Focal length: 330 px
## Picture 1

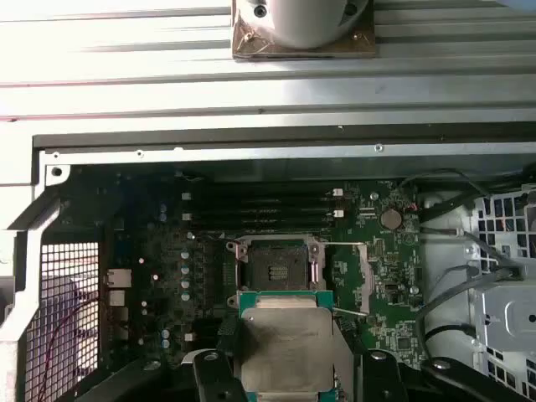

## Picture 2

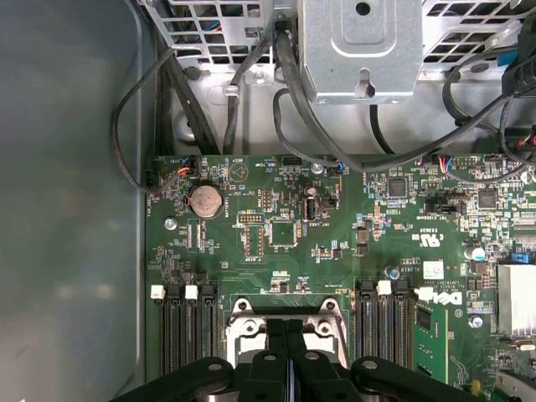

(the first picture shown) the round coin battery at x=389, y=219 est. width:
0.02 m
